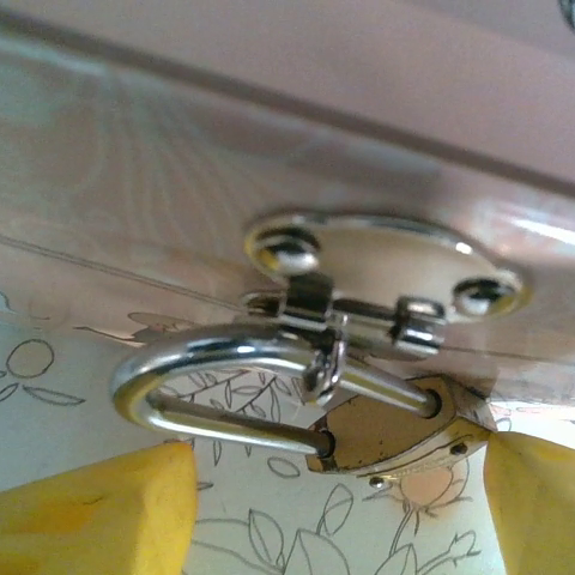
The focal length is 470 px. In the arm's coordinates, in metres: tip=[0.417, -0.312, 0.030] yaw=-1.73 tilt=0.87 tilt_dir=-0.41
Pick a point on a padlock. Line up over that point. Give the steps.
Padlock: pixel (392, 437)
Where the gripper would land: (336, 459)
Error right in the picture ≈ 0.009 m
Error up in the picture ≈ 0.003 m
Picture right, in the arm's axes = (cos(yaw), sin(yaw)) = (cos(-1.73), sin(-1.73)) = (-0.159, -0.987)
Picture up, in the arm's axes = (-sin(yaw), cos(yaw)) = (0.987, -0.159)
Move = error right · picture right + error up · picture up = 0.009 · (-0.159, -0.987) + 0.003 · (0.987, -0.159) = (0.002, -0.009) m
Goal = tip + move = (0.417, -0.312) + (0.002, -0.009) = (0.419, -0.321) m
Distance to move = √(0.002² + (-0.009)²) = 0.009 m
Lined up to begin with (within 0.02 m)? 0.009 < 0.02, so yes
